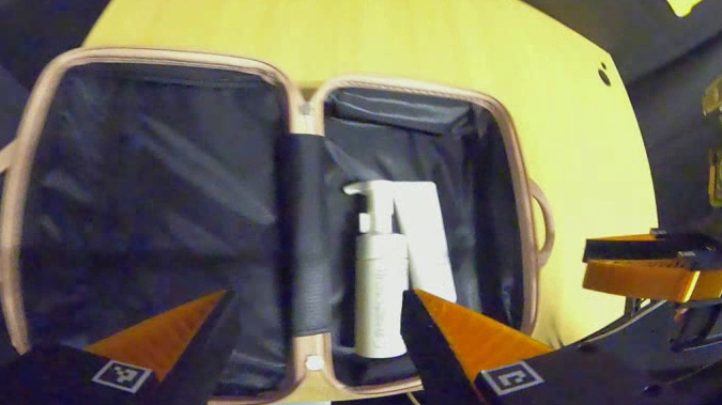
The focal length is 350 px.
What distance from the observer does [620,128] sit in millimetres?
644

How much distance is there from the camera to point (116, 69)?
21.7 cm

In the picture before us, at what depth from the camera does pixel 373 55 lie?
1.313 ft

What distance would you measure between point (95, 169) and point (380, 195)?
0.25 meters

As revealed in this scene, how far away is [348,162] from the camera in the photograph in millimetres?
340

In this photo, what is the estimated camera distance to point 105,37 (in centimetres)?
26.6

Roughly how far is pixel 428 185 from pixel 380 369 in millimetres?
217

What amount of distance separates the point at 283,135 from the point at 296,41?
18.0 cm

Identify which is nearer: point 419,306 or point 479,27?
point 419,306

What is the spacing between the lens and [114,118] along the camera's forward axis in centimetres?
22.1

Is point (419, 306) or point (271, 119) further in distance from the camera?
point (271, 119)

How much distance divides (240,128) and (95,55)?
0.504 feet

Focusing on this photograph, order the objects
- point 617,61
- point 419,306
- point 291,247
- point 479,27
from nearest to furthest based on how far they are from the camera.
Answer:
point 419,306, point 291,247, point 479,27, point 617,61

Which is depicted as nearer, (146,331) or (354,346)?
(146,331)

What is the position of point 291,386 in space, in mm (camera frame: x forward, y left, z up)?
(223, 47, -161)

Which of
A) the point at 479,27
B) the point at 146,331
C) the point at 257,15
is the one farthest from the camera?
the point at 479,27

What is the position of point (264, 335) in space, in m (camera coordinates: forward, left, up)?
(0.237, 0.068, -0.116)

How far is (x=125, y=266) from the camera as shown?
0.21 meters

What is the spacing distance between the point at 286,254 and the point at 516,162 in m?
0.25

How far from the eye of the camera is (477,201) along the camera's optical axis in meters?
0.38

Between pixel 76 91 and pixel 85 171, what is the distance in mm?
81

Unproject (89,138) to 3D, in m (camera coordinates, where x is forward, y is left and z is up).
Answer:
(0.210, 0.216, 0.048)

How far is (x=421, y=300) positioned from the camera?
140mm
